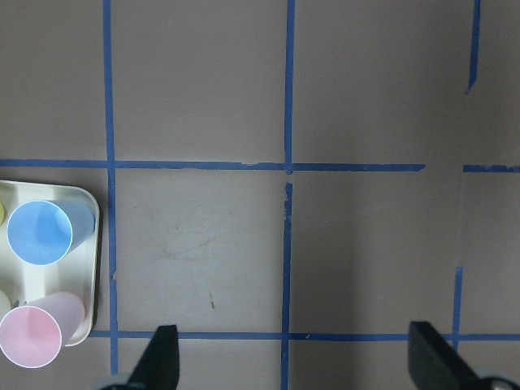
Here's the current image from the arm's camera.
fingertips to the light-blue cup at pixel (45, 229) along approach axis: 13 in.
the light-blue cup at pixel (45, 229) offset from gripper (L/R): 12 in to the left.
